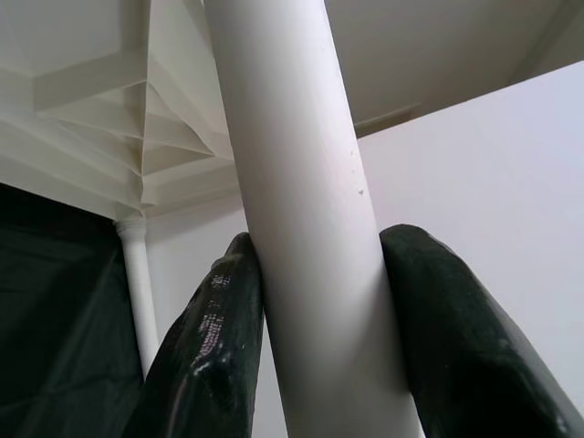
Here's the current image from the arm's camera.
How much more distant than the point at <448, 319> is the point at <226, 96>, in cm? About 2.8 centimetres.
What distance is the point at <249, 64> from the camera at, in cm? About 8.3 centimetres.
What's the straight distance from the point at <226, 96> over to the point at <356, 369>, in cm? About 6.7 centimetres.
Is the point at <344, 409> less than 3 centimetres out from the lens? No.
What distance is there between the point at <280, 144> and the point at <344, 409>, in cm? About 5.6 centimetres.
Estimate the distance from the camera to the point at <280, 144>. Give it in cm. About 8.0 centimetres.
